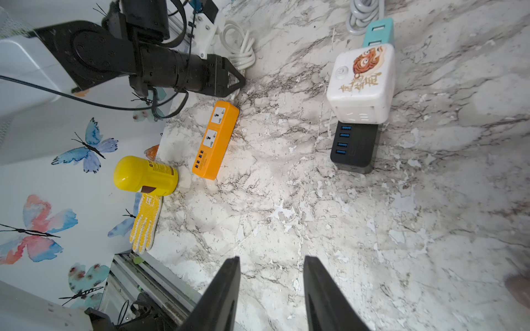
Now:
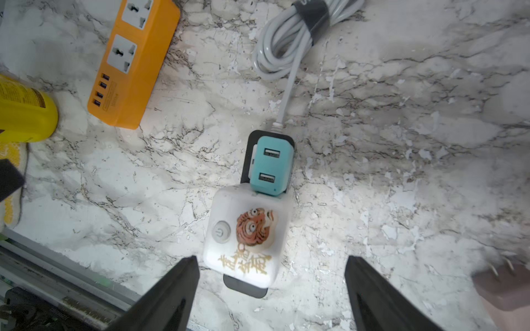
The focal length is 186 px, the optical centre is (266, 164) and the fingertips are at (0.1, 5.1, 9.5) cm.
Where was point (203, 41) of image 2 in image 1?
[250, 122]
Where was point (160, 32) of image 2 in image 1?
[228, 123]
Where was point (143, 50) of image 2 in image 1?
[219, 134]
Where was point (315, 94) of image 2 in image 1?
[318, 136]
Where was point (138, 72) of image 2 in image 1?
[217, 145]
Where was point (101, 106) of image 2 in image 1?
[198, 167]
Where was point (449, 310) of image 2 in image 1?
[490, 325]
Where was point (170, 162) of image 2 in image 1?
[231, 198]
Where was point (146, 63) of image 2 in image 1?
[221, 140]
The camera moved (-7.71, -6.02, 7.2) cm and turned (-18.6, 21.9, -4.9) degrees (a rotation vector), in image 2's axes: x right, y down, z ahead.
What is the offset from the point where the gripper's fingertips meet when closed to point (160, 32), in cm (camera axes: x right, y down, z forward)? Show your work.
Same point in image 1: (228, 123)
Lens distortion: small, but non-square pixels can throw off triangulation
Depth ≈ 22.2 cm
Right of the camera ≈ -12.8 cm
Down from the camera ≈ -14.7 cm
Offset = (right, down, depth) - fingertips = (-12.8, -14.7, 22.2) - (0.1, 5.1, 9.5) = (-12.9, -19.8, 12.7) cm
Between the fingers? no
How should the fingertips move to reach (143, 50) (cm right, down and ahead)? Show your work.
Same point in image 1: (219, 134)
Lens distortion: small, but non-square pixels can throw off triangulation
Depth ≈ 21.4 cm
Right of the camera ≈ -14.3 cm
Down from the camera ≈ -12.2 cm
Offset = (right, down, depth) - fingertips = (-14.3, -12.2, 21.4) - (0.1, 5.1, 9.5) = (-14.4, -17.3, 11.9) cm
Between the fingers? no
